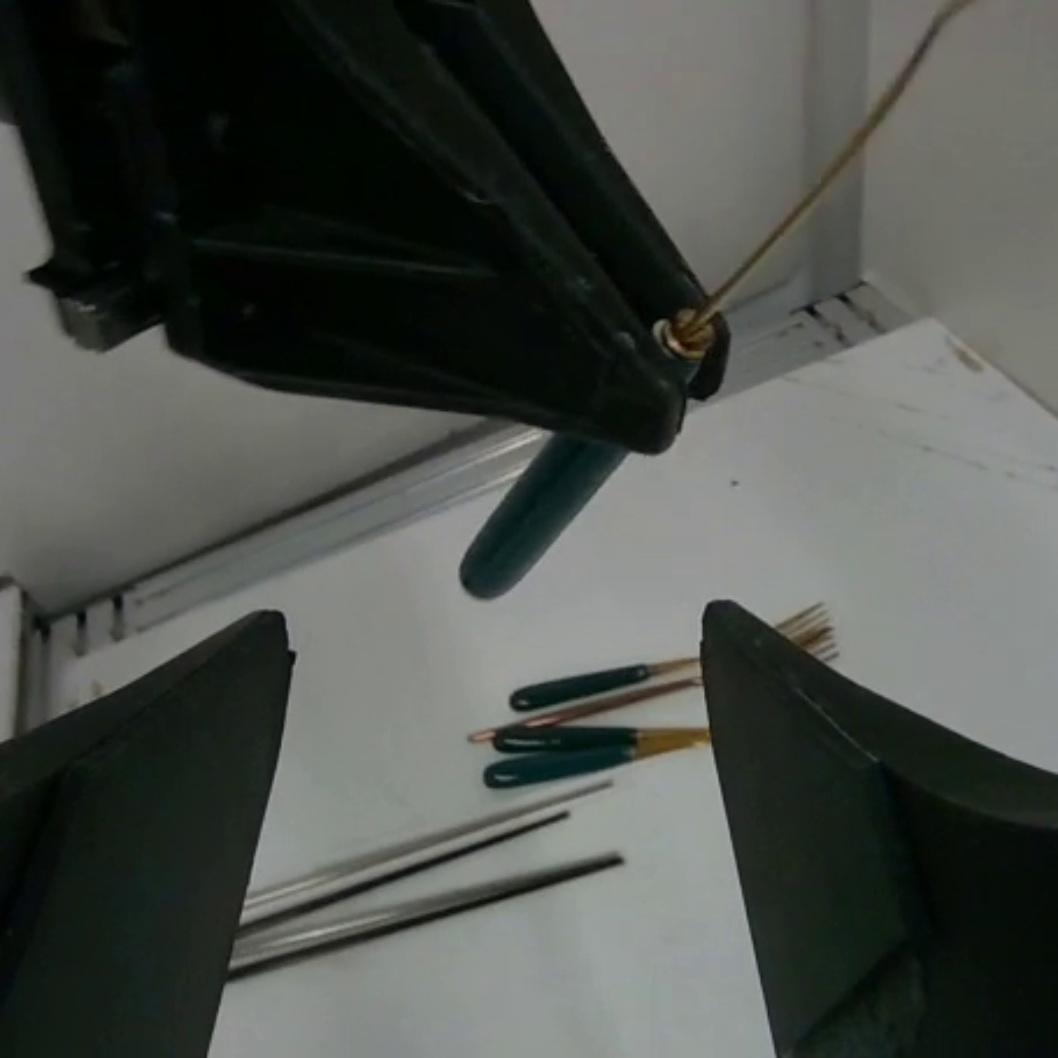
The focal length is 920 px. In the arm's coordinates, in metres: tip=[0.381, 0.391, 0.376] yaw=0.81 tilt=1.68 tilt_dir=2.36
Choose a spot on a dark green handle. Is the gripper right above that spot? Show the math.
Dark green handle: pixel (547, 766)
Spot straight below the gripper: below the image
Error right in the image ≈ -0.052 m
Error up in the image ≈ 0.174 m
Image right, in the arm's axes = (cos(yaw), sin(yaw)) = (cos(0.81), sin(0.81)) = (0.689, 0.724)
Image up, in the arm's axes = (-sin(yaw), cos(yaw)) = (-0.724, 0.689)
Move = error right · image right + error up · image up = -0.052 · (0.689, 0.724) + 0.174 · (-0.724, 0.689) = (-0.162, 0.082) m
Target = tip + move = (0.381, 0.391) + (-0.162, 0.082) = (0.219, 0.473) m
Length of the move = √((-0.162)² + 0.082²) = 0.182 m
Lined up (within 0.02 m)? 0.182 ≥ 0.02, so no
